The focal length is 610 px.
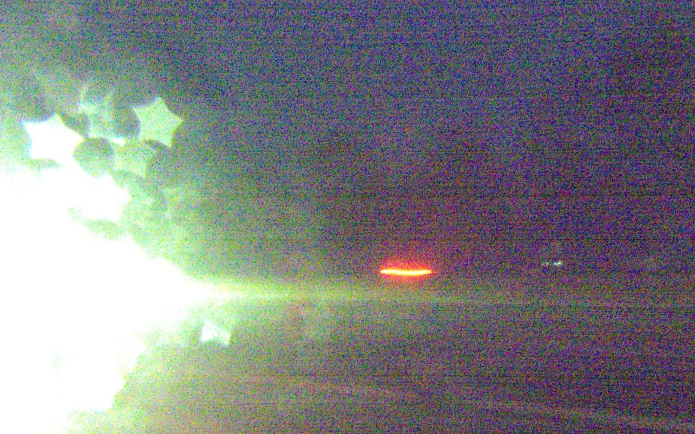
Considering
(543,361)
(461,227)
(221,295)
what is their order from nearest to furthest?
(543,361) → (221,295) → (461,227)

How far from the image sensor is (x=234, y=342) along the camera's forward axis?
1074cm

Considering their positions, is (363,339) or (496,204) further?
(496,204)

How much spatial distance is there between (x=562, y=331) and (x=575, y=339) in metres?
0.40

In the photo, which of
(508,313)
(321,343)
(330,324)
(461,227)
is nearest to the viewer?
(321,343)

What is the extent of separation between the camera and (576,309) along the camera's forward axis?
14706mm

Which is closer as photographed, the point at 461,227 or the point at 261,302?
the point at 261,302

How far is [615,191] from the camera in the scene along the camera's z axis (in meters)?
50.1

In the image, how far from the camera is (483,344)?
30.9ft

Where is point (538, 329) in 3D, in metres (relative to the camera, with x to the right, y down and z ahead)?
(3.60, 2.06, 11.41)

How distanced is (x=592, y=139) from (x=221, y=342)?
46.7m

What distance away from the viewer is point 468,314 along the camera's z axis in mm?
14522

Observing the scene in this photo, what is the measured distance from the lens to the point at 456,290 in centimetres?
1887

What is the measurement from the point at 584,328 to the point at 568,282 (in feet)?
21.6

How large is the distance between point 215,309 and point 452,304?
22.3ft

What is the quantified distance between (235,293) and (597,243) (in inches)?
1430

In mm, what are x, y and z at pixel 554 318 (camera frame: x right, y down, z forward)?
(4384, 2091, 12842)

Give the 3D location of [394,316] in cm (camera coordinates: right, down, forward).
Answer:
(111, 228, 1420)

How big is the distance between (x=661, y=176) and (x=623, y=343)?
38739mm

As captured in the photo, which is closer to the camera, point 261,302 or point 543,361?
point 543,361

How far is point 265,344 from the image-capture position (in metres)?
10.3

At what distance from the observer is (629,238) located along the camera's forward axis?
49.4 metres

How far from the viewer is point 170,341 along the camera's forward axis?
10.9 m
